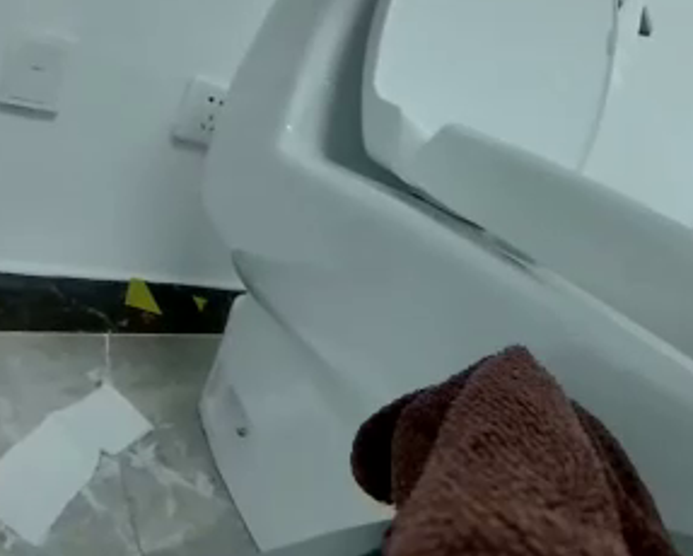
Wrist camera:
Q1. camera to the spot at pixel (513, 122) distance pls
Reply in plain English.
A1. Its depth is about 0.330 metres.

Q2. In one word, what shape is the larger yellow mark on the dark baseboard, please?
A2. Triangle

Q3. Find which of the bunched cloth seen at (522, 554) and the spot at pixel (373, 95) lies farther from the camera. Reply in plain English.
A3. The spot at pixel (373, 95) lies farther out.

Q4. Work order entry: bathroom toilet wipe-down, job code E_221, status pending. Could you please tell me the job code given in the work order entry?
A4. The job code is E_221.

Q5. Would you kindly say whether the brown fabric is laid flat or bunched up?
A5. Bunched up

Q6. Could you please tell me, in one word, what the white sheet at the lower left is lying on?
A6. Floor

